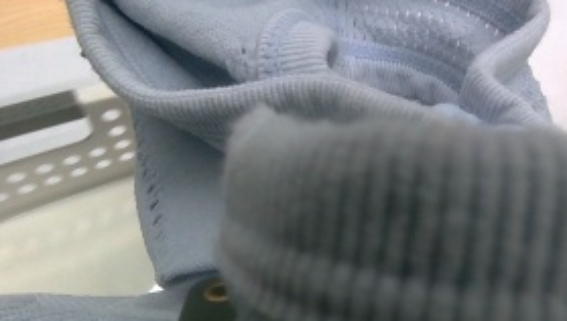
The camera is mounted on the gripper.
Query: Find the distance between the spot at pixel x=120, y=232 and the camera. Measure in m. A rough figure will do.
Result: About 0.30 meters
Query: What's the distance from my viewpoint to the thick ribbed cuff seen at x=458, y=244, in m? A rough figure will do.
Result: About 0.05 meters
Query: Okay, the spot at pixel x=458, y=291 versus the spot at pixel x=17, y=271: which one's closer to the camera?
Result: The spot at pixel x=458, y=291
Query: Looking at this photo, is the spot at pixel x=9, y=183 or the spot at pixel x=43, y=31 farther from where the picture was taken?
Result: The spot at pixel x=43, y=31
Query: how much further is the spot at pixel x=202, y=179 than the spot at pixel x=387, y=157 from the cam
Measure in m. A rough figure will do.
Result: About 0.06 meters
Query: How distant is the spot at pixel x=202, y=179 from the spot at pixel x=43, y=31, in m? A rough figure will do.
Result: About 0.33 meters
